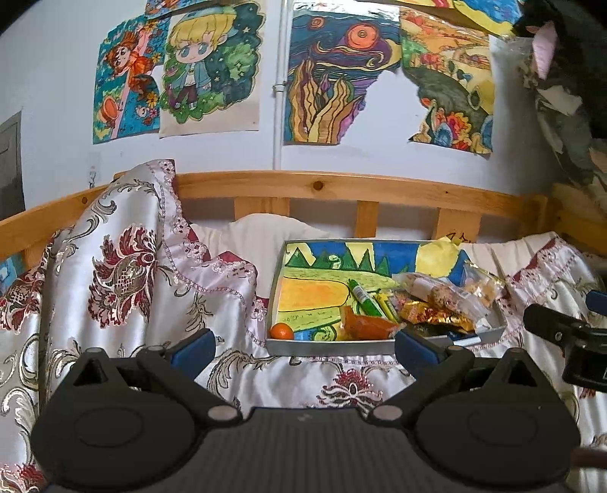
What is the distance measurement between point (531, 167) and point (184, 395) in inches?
35.07

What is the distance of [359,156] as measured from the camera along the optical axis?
0.603 metres

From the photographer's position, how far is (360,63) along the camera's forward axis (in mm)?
514

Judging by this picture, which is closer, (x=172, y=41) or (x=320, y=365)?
(x=320, y=365)

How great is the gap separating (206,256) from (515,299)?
0.546 metres

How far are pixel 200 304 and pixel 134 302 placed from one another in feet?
0.345

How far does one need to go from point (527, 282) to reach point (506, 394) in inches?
20.11

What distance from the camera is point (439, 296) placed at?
35.2 centimetres

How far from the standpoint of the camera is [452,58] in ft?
1.582

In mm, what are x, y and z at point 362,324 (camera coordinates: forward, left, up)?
(338, -71, -75)

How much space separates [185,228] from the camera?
0.503 meters

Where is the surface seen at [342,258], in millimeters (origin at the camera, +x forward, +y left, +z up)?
(541, -71, 10)

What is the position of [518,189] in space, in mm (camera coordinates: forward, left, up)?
(597, -591, 206)

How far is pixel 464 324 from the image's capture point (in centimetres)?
31.7

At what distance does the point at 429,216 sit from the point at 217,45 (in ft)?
2.149

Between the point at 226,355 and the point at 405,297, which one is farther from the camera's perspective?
the point at 405,297

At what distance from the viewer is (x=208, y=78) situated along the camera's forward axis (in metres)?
0.531

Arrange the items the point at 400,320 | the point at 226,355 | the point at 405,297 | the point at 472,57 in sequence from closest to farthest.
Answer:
the point at 226,355 → the point at 400,320 → the point at 405,297 → the point at 472,57

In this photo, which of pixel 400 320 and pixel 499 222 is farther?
pixel 499 222

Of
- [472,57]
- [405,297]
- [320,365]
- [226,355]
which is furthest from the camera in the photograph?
[472,57]

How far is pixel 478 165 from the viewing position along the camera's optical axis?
0.587 m

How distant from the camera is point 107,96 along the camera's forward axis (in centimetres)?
53.6

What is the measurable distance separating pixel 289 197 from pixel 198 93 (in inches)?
13.67
